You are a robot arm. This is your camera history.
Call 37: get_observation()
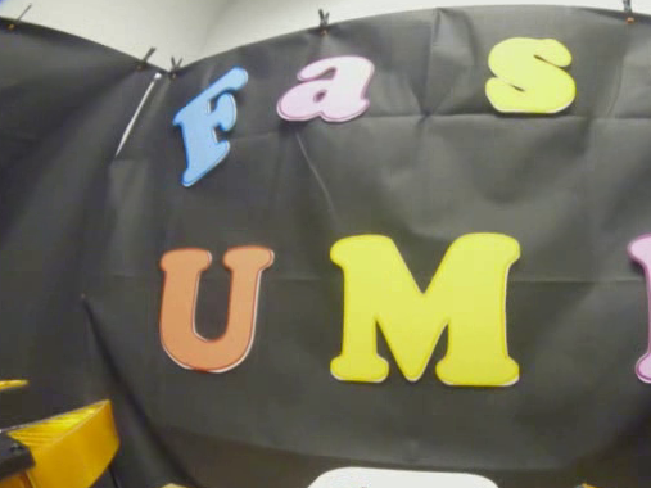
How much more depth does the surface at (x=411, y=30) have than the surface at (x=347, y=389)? About 217 millimetres
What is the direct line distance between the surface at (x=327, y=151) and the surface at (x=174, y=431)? About 795 millimetres
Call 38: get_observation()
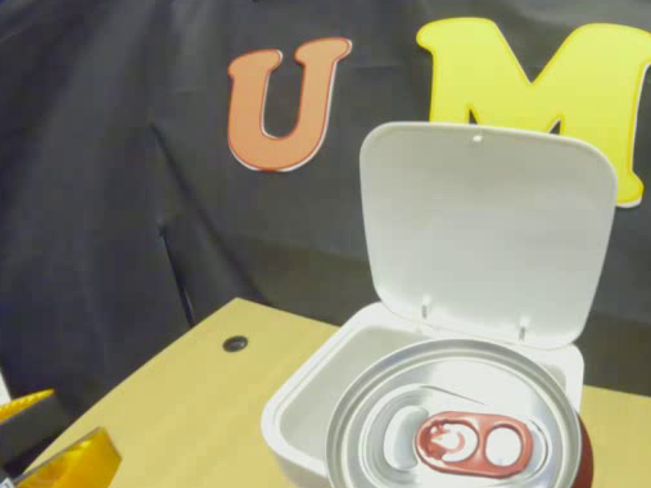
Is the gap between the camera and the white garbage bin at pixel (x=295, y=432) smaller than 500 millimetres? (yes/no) Yes
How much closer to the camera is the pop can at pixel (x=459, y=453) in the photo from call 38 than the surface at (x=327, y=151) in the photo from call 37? 805 millimetres
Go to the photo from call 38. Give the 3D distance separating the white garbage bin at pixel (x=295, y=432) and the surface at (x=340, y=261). About 510 millimetres
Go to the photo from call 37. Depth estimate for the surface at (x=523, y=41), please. About 786 millimetres
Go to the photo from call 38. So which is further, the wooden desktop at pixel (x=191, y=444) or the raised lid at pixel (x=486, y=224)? The wooden desktop
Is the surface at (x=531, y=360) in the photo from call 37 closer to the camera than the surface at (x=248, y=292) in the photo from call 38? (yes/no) Yes
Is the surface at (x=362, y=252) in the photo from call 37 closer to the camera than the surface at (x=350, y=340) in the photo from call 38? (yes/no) No
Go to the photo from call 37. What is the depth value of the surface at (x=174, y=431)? About 845 millimetres
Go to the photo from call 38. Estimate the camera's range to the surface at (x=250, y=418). About 616 millimetres
